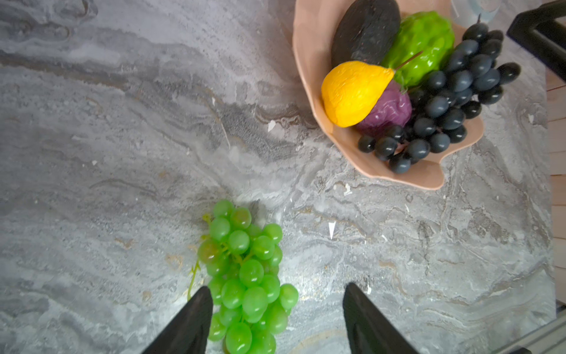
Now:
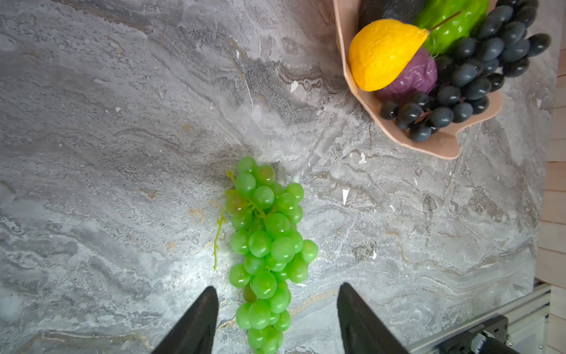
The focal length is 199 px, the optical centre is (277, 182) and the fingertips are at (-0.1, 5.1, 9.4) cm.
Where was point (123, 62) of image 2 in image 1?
[100, 119]
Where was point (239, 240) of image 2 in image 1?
[214, 288]
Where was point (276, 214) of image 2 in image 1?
[251, 260]
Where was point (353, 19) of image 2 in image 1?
[325, 59]
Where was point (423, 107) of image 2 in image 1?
[400, 139]
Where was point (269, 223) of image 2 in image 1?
[242, 271]
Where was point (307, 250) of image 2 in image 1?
[286, 296]
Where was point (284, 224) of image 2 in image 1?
[257, 271]
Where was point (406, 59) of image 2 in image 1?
[374, 97]
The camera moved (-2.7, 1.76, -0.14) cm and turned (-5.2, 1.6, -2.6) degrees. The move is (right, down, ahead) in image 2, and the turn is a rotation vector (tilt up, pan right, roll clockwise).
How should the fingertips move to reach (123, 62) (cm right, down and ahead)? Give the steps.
In image 1: (100, 119)
Lens distortion: small
Corrected for the turn = (100, 119) rotated by (5.2, -1.6, 2.6) degrees = (87, 88)
Parallax in x = 87 − 123 = -36 px
Pixels from centre = 87 − 277 = -190 px
Depth = (focal length × move right − pixels from centre × move ahead) ÷ parallax = (199 × (-2.7) − (-190) × (-0.14)) ÷ (-36) = (-537.3 − 26.6) ÷ (-36) = -563.9 ÷ (-36) = 15.7 cm
Right of the camera ≈ -12.2 cm
Down from the camera ≈ -8.8 cm
Offset = (right, down, depth) − fingertips = (-12.2, -8.8, 15.7) − (-0.1, 5.1, 9.4) = (-12.1, -13.9, 6.3) cm
Would closing now pinch that exact spot? no
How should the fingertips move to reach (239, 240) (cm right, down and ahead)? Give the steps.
In image 1: (214, 288)
Lens distortion: small
Corrected for the turn = (214, 288) rotated by (5.2, -1.6, 2.6) degrees = (206, 264)
Parallax in x = 206 − 239 = -33 px
Pixels from centre = 206 − 277 = -71 px
Depth = (focal length × move right − pixels from centre × move ahead) ÷ parallax = (199 × (-2.7) − (-71) × (-0.14)) ÷ (-33) = (-537.3 − 9.94) ÷ (-33) = -547.24 ÷ (-33) = 16.6 cm
Right of the camera ≈ -3.2 cm
Down from the camera ≈ 4.5 cm
Offset = (right, down, depth) − fingertips = (-3.2, 4.5, 16.6) − (-0.1, 5.1, 9.4) = (-3.1, -0.6, 7.2) cm
Would closing now pinch that exact spot? no
